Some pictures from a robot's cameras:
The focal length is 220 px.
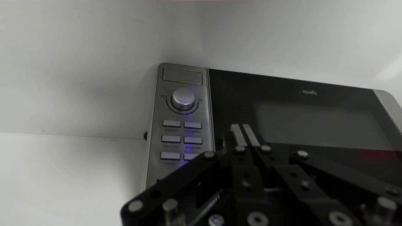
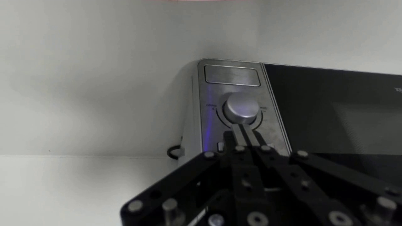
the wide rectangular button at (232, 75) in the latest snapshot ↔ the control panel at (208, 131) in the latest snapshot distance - 78 mm.
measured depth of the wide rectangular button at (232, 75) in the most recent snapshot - 231 mm.
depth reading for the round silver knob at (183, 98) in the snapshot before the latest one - 285 mm.
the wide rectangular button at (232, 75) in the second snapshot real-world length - 58 mm.
